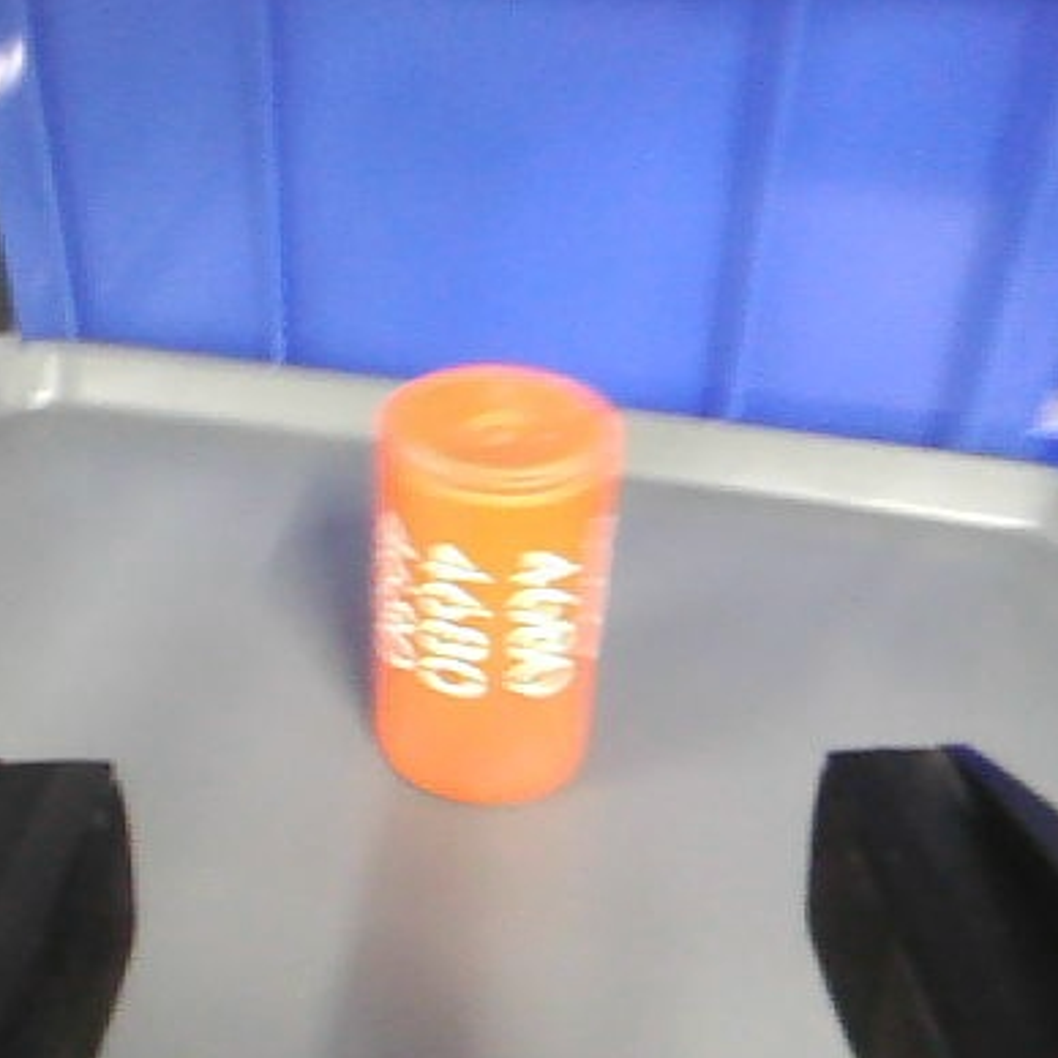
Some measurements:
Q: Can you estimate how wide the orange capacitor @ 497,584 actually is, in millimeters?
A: Maybe 46 mm.
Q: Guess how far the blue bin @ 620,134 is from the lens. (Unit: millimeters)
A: Its depth is about 365 mm.
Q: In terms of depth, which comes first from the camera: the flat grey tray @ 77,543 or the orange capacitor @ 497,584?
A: the orange capacitor
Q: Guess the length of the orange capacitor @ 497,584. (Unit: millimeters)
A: I'd put the orange capacitor @ 497,584 at 89 mm.
